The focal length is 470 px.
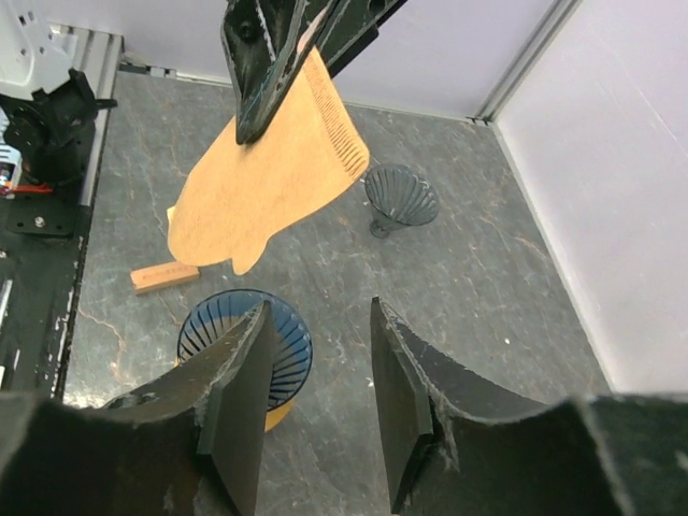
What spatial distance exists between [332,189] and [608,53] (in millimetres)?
804

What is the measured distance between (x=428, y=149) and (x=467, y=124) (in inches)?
5.71

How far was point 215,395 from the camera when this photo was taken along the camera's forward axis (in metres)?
0.077

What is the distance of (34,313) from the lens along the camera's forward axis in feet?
1.565

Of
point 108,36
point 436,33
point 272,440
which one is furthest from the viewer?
point 436,33

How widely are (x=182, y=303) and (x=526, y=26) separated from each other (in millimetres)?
771

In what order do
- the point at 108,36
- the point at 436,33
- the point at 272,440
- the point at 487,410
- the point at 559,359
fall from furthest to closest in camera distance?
the point at 436,33, the point at 108,36, the point at 559,359, the point at 272,440, the point at 487,410

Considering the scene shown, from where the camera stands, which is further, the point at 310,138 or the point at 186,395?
the point at 310,138

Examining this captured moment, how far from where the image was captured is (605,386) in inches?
27.06

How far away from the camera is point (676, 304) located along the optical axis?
62.8 cm

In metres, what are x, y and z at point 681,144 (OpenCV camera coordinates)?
(0.451, -0.152, 0.635)

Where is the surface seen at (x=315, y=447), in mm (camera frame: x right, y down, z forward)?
(-31, 204, 498)

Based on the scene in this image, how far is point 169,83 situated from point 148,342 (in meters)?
0.443

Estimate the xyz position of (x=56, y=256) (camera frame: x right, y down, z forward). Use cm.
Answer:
(-33.0, -0.2, 51.7)

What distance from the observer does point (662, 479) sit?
3.1cm

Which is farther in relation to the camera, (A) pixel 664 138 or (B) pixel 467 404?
(A) pixel 664 138

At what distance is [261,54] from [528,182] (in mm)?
779

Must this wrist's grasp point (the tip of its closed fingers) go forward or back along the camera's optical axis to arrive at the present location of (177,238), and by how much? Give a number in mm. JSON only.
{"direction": "forward", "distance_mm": 58}

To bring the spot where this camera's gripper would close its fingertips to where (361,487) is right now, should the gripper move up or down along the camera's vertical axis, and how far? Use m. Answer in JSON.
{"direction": "down", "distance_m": 0.226}

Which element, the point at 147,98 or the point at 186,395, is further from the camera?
the point at 147,98

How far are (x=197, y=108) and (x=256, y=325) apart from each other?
68.6 centimetres

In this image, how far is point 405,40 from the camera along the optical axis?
2.756ft

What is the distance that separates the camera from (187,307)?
537mm

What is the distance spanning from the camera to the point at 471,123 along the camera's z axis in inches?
37.10

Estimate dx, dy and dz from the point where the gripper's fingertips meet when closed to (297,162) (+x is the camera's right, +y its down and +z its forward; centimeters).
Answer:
(-0.8, -4.8, 0.2)

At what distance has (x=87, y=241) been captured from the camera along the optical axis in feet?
1.788

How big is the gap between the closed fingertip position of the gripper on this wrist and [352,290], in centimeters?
47.7
